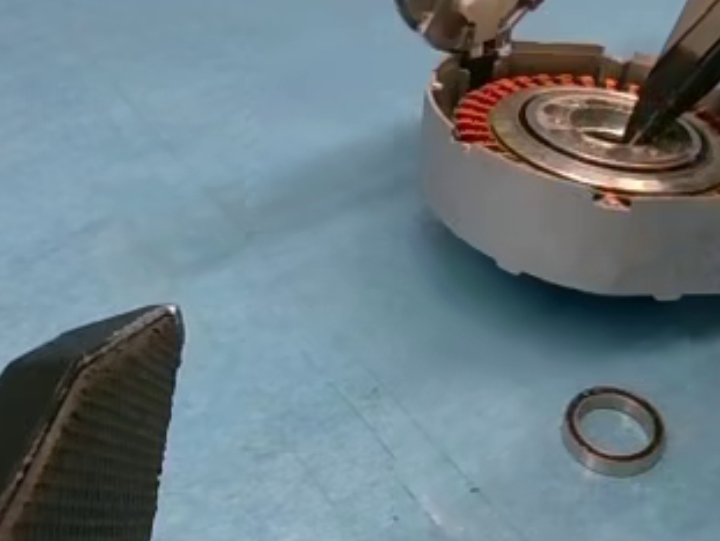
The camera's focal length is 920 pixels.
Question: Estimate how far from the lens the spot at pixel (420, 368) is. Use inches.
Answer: about 8 in

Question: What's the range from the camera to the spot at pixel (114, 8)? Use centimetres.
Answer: about 36 cm

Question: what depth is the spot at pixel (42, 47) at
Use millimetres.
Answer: about 331 mm

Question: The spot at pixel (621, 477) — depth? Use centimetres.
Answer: about 18 cm

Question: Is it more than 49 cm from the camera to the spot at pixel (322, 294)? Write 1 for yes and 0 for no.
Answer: 0

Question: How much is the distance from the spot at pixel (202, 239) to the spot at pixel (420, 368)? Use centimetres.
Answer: about 7 cm

